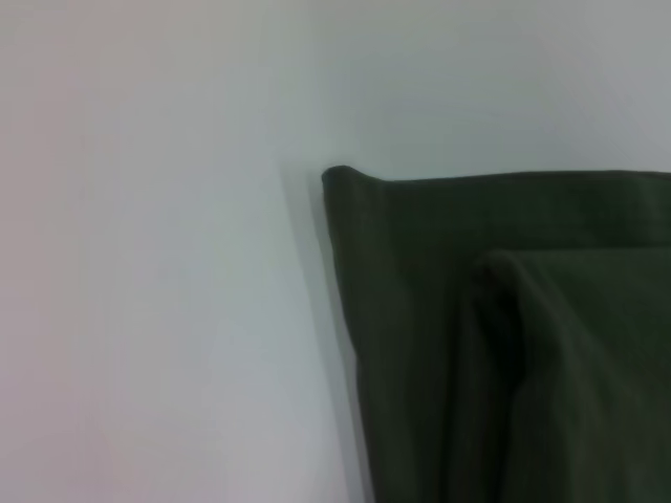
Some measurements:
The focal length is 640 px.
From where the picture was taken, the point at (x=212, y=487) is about 0.18 metres away.
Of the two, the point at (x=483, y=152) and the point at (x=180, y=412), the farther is the point at (x=483, y=152).
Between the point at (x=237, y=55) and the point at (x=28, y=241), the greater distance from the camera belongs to the point at (x=237, y=55).
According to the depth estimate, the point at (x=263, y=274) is 0.21 metres from the camera.
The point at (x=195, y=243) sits 0.20 metres from the camera.
